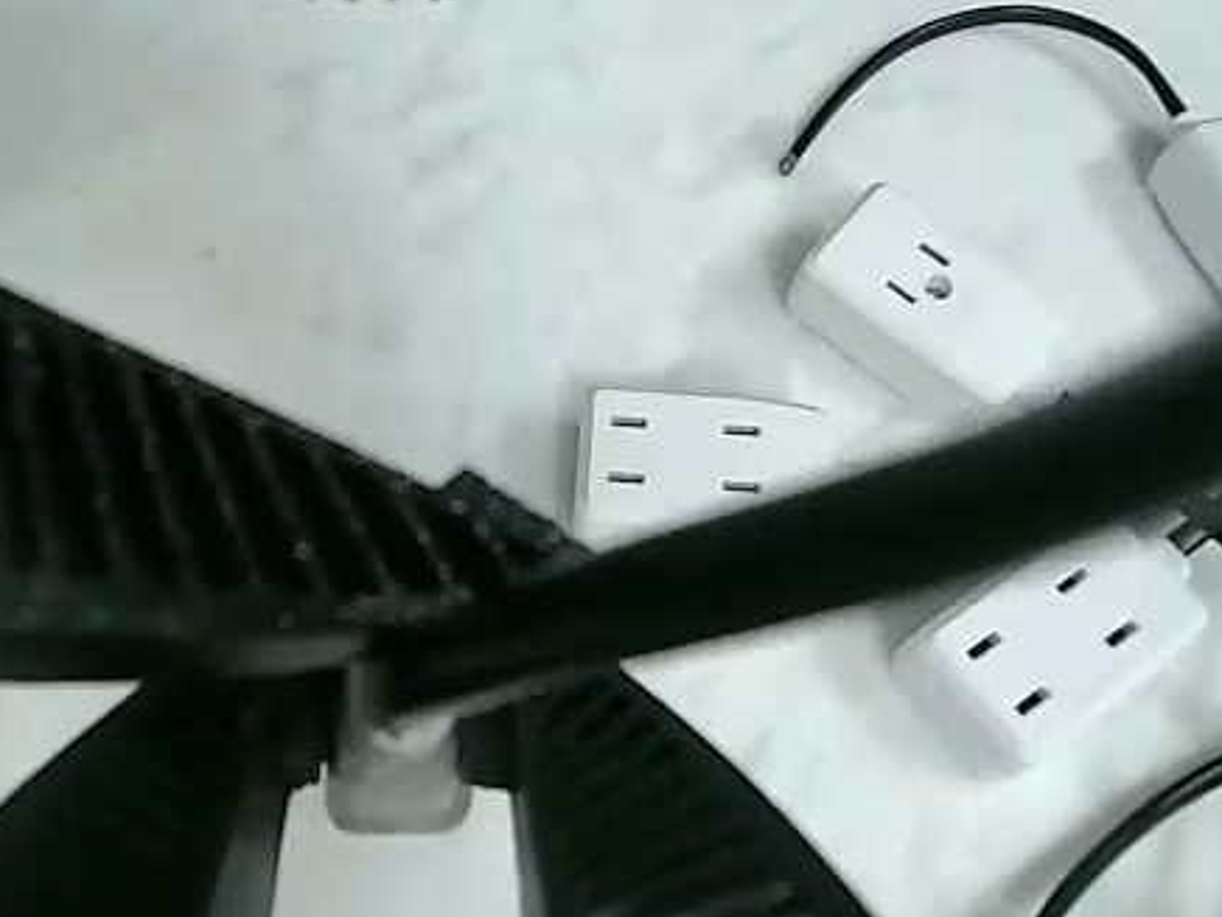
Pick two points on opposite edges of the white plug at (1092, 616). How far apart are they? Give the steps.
Actual span ≈ 5.6 cm
Edges: (935, 722), (1182, 557)
Span in pixels = √((1182 − 935)² + (722 − 557)²) = 297 px
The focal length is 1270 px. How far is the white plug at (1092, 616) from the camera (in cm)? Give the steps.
Depth = focal length × actual span ÷ span in pixels = 1270 × 5.6 ÷ 297 = 23.9 cm
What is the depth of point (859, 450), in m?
0.262
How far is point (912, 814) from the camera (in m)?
0.230
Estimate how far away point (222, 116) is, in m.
0.308
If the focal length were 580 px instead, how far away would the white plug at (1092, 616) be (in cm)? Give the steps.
Depth = focal length × actual span ÷ span in pixels = 580 × 5.6 ÷ 297 = 10.9 cm
